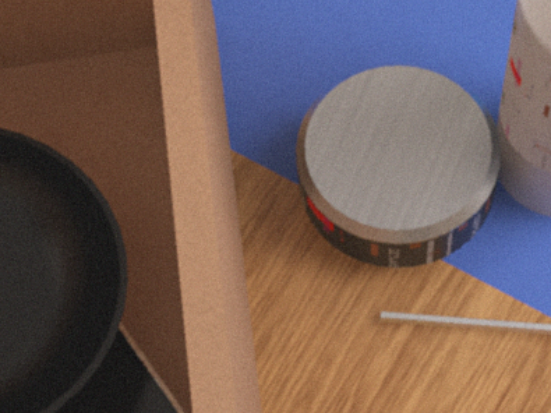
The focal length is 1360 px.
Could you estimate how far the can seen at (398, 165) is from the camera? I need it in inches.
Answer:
roughly 22.2 inches
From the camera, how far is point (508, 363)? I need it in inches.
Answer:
roughly 22.1 inches
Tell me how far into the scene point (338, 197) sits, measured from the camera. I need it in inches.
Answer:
roughly 22.0 inches
